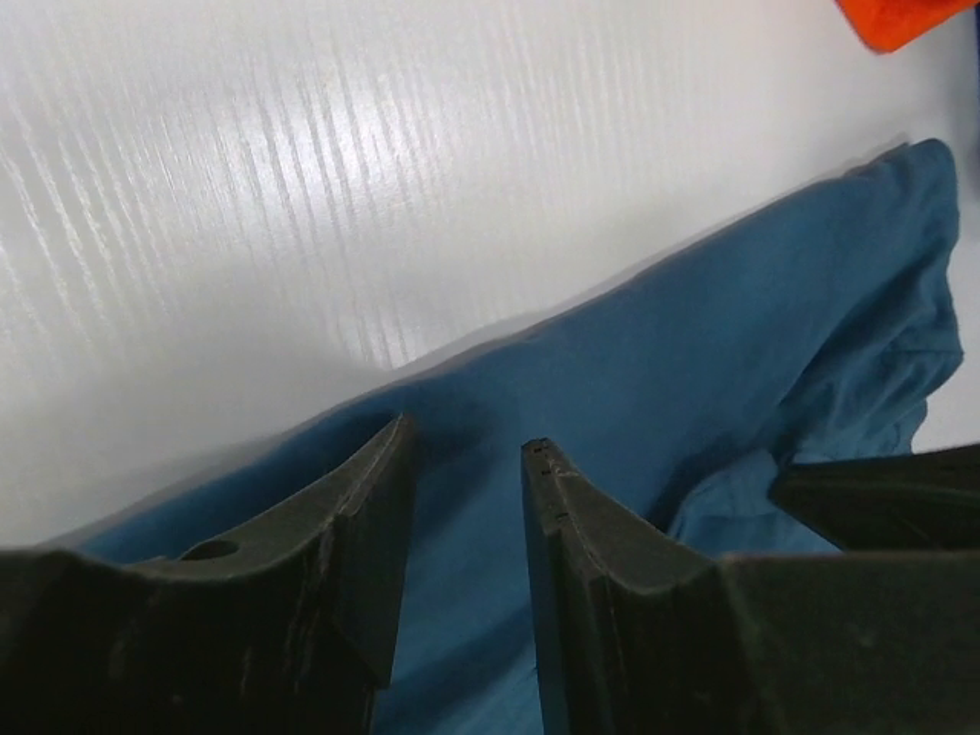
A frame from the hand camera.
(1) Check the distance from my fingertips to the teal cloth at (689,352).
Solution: 96 millimeters
